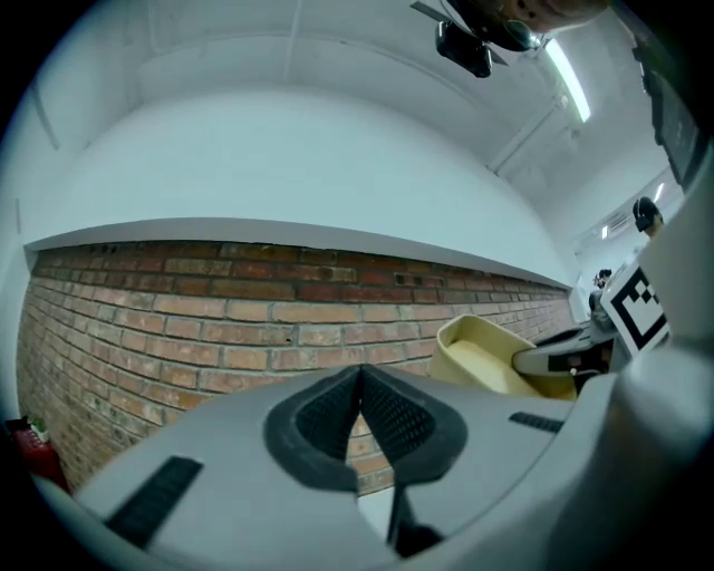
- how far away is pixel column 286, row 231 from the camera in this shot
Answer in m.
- 0.368 m.
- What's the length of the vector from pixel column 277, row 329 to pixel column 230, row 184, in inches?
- 15.1 in.
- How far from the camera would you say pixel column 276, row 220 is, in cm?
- 32.9 cm.
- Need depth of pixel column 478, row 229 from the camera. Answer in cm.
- 60.8 cm.
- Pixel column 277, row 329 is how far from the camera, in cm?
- 37.9 cm.
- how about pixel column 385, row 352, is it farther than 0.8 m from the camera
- No.
